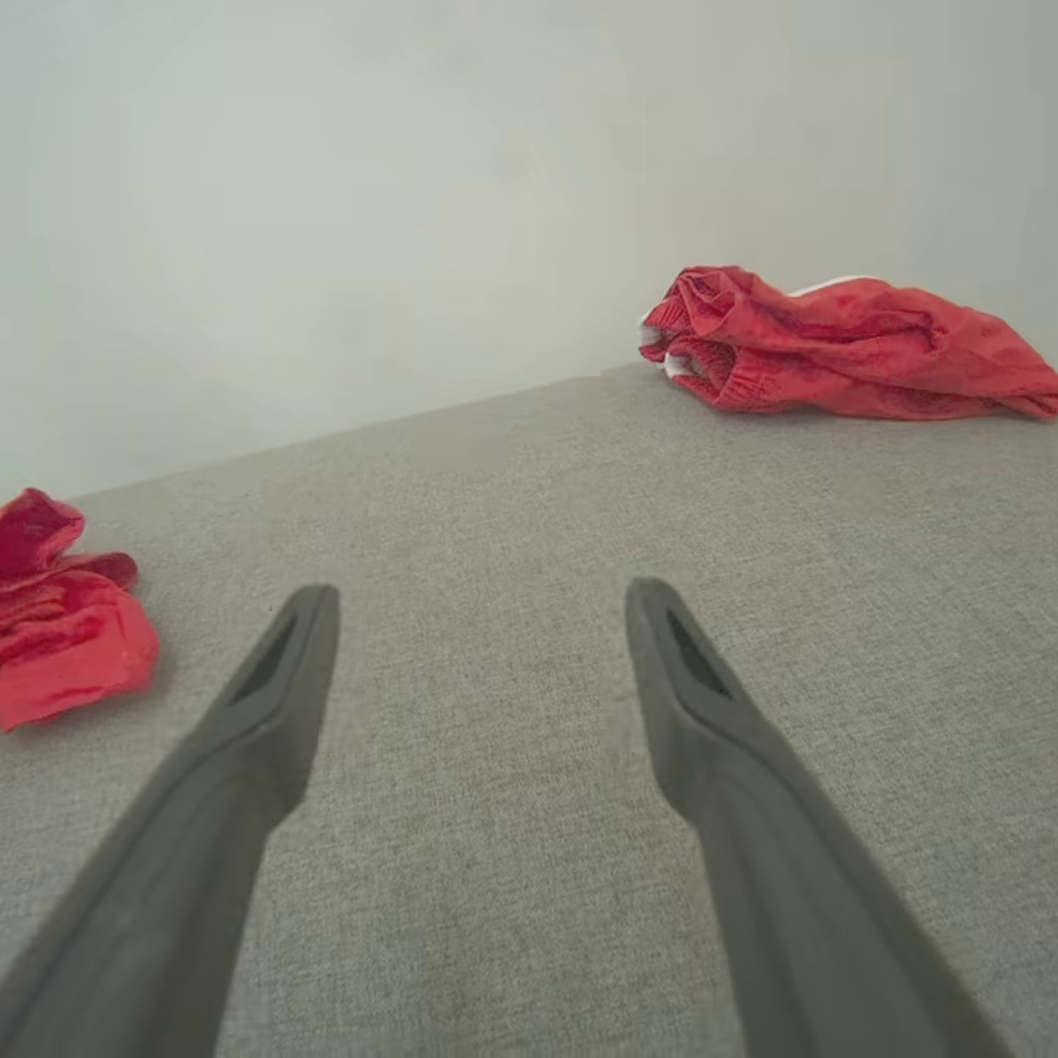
Input: Is the folded garment at <847, 344> too wide for the fingers, given they open to 0.1m?
Output: no
Input: Left or right: in which direction does the folded garment at <847, 344> need to move to be horizontally centred, with the camera kept still?
Output: left
